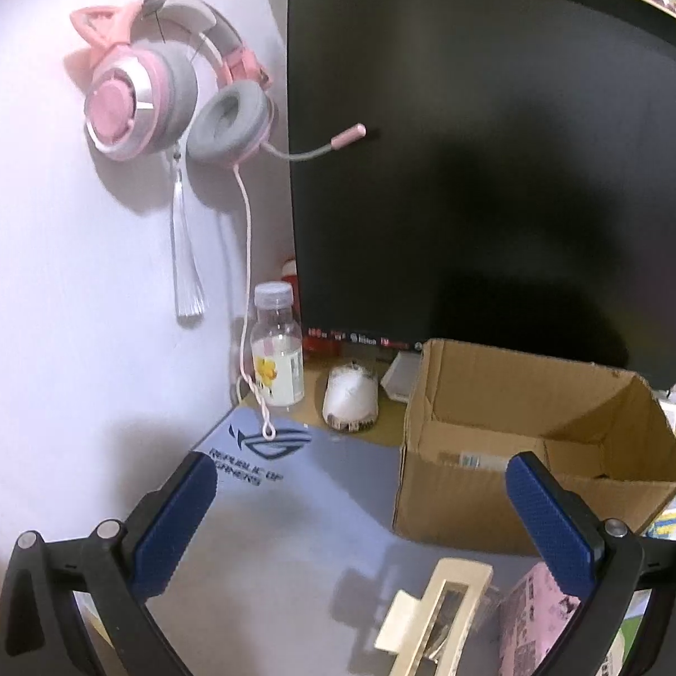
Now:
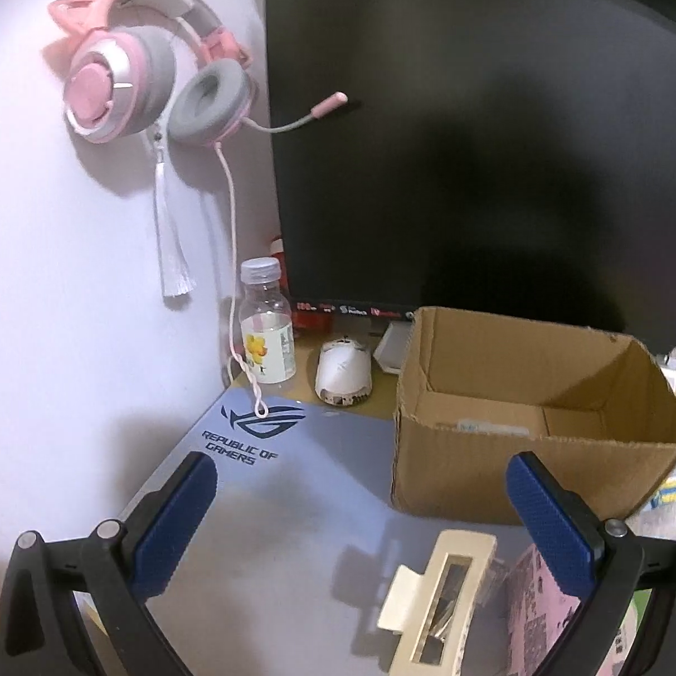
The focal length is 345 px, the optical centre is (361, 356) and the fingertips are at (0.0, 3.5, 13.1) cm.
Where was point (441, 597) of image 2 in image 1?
[436, 621]
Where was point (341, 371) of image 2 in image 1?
[348, 397]
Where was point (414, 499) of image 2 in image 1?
[415, 527]
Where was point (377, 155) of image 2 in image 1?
[392, 185]
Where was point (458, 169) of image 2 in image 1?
[470, 199]
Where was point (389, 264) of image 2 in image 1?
[400, 295]
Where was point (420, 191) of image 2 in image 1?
[433, 222]
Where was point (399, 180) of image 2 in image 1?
[412, 211]
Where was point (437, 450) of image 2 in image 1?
[439, 481]
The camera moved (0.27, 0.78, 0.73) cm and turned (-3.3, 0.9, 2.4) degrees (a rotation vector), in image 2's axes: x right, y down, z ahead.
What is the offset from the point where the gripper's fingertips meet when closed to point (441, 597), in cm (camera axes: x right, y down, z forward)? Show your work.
Match in image 1: (436, 621)
Lens distortion: too large to triangulate
Depth ≈ 17.2 cm
Right of the camera ≈ 4.9 cm
Down from the camera ≈ 15.0 cm
Offset = (right, down, depth) - fingertips = (4.9, 15.0, 17.2) - (0.0, 3.5, 13.1) = (4.9, 11.5, 4.1) cm
Is that point where the fingertips would close? no
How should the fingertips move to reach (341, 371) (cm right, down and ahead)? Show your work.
Match in image 1: (348, 397)
Lens distortion: small
Without the rotation = (348, 397) rotated by (3.3, -0.9, -2.4) degrees = (344, 378)
Disparity in y = 378 - 371 = 7 px, too small to triangulate
Depth ≈ 36.5 cm
Right of the camera = (x - centre x) · depth / focal length = (341 - 361) · 36.5 / 345 = -2.1 cm
Down from the camera = (y - centre y) · depth / focal length = (371 - 356) · 36.5 / 345 = 1.6 cm
Offset = (right, down, depth) - fingertips = (-2.1, 1.6, 36.5) - (0.0, 3.5, 13.1) = (-2.1, -1.9, 23.4) cm
Is that point where the fingertips would close? no
